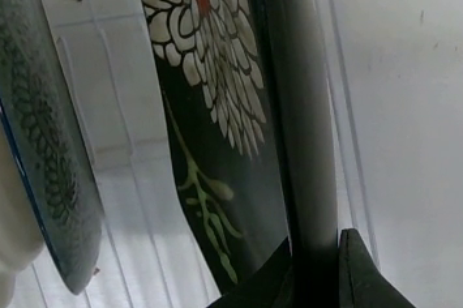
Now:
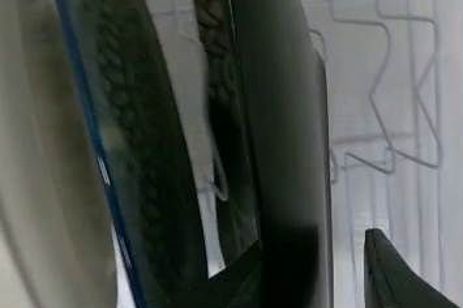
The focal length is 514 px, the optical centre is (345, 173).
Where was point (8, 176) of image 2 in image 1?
out of view
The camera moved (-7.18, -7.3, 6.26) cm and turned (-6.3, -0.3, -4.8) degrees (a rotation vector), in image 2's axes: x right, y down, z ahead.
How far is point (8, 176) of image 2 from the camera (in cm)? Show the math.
Match in image 1: out of view, so can't triangulate
Estimated depth ≈ 14.9 cm
